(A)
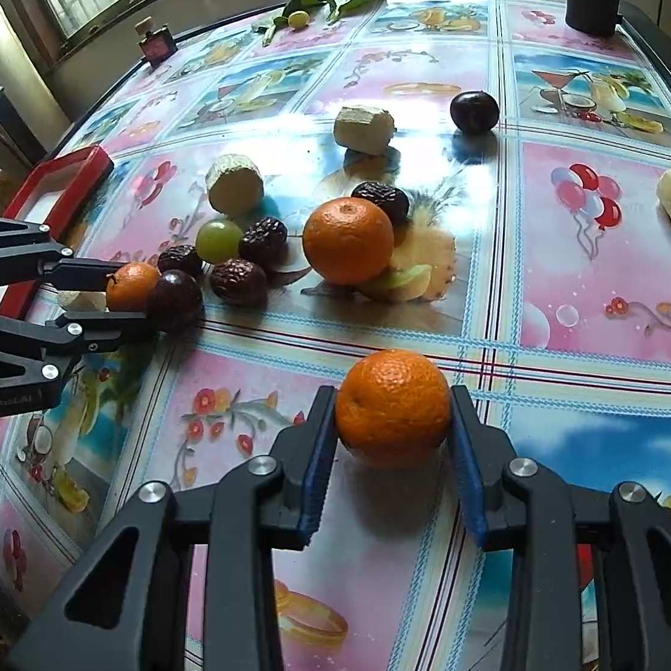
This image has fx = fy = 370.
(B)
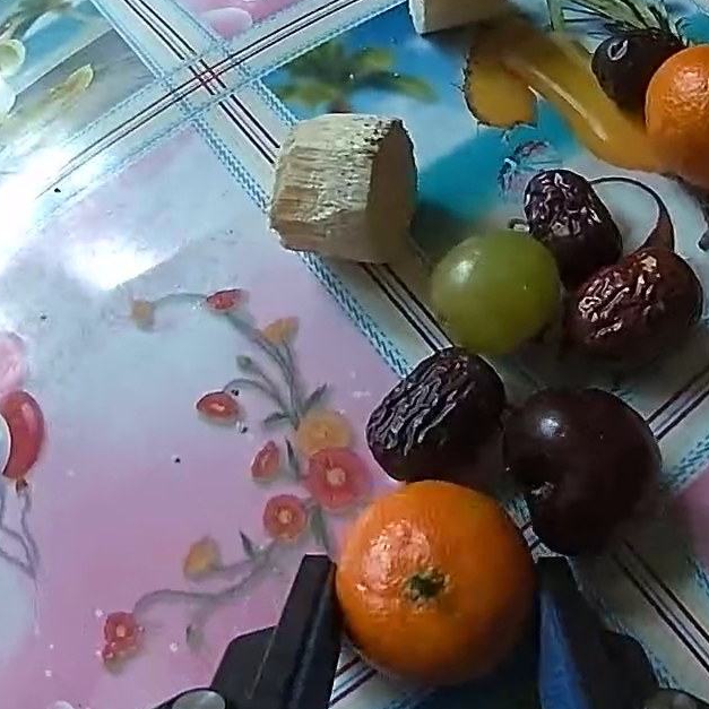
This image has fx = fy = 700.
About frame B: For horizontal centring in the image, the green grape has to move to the left.
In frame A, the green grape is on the left.
